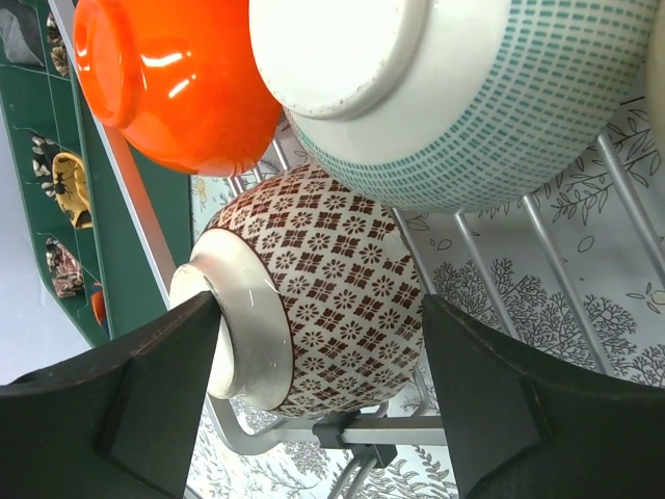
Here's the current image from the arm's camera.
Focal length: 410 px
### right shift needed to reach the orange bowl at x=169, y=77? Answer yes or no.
no

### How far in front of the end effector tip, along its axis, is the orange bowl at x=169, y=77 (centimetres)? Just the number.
7.4

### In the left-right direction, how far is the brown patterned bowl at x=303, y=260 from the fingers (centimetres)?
0.5 left

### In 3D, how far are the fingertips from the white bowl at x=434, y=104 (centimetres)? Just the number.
8.2

